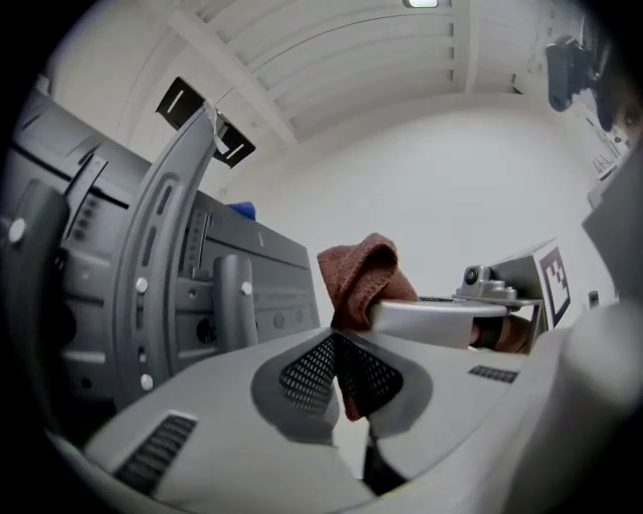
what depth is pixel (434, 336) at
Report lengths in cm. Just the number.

7.7

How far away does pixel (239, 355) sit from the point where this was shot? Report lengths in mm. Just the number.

60

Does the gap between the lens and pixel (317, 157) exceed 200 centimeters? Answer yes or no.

No.

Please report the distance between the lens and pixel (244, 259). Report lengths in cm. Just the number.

17.5

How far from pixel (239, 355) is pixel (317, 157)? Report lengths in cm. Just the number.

126.2

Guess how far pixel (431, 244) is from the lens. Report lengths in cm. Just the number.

64.3

